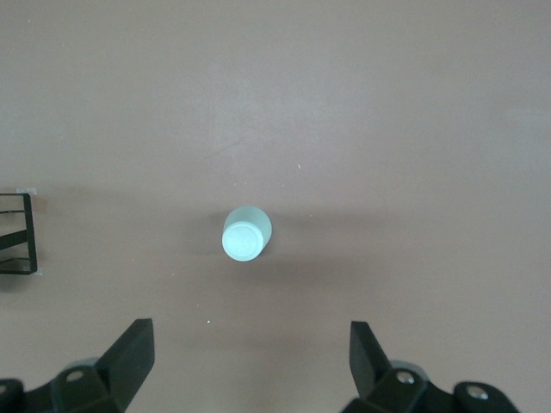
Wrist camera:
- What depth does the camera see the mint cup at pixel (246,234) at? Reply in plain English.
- Maybe 450 mm.
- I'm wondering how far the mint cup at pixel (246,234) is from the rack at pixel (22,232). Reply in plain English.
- I get 359 mm.
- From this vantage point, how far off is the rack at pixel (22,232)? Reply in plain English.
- It's roughly 512 mm from the lens.
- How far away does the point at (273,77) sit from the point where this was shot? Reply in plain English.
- Close to 498 mm.
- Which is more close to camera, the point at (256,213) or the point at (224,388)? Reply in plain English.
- Closer: the point at (256,213)
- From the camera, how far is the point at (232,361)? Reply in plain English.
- About 571 mm from the camera.
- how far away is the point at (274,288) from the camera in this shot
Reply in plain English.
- The camera is 551 mm from the point at (274,288).
